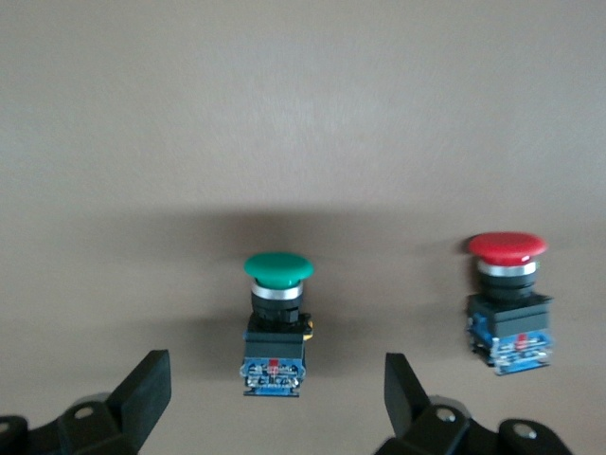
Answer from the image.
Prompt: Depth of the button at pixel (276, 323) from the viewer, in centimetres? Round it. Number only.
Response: 21

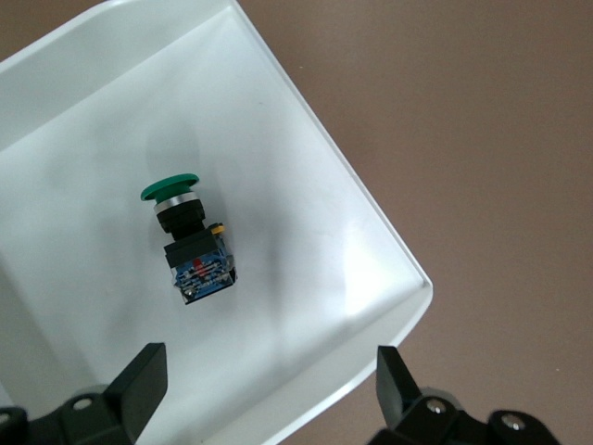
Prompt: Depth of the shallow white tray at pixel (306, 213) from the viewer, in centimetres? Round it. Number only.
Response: 26

